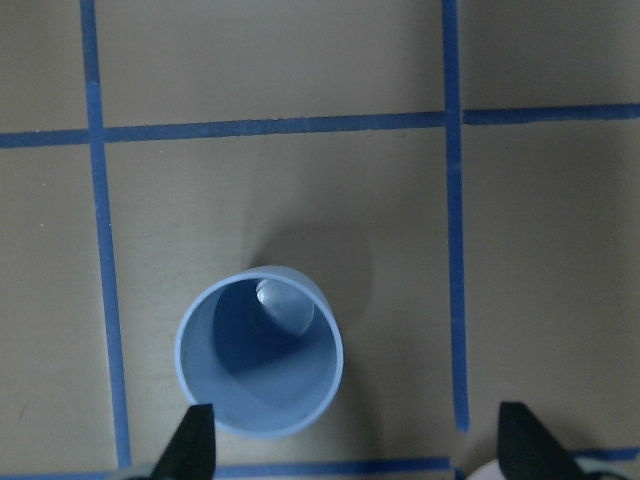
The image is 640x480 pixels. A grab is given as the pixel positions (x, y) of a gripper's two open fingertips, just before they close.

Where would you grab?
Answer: [[218, 416], [279, 265]]

